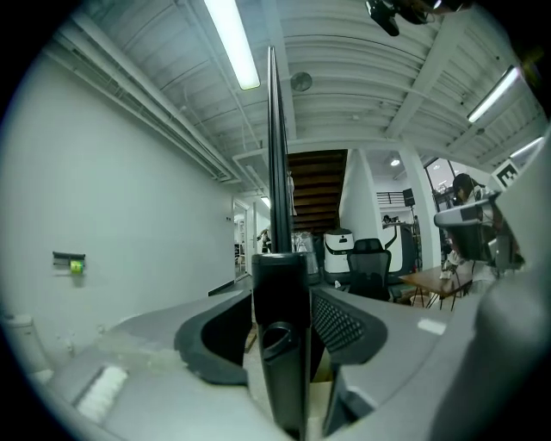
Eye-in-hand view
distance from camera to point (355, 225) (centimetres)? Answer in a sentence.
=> Point (355, 225) sits 232.0 centimetres from the camera.
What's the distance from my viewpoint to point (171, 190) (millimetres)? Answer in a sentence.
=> From where the picture was taken, point (171, 190) is about 1437 millimetres away.
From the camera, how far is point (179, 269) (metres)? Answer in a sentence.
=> The depth of point (179, 269) is 1.466 metres.
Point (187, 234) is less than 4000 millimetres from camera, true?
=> Yes.
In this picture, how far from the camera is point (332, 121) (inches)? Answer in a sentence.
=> Point (332, 121) has a depth from the camera of 62.2 inches.
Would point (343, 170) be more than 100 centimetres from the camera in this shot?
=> Yes.
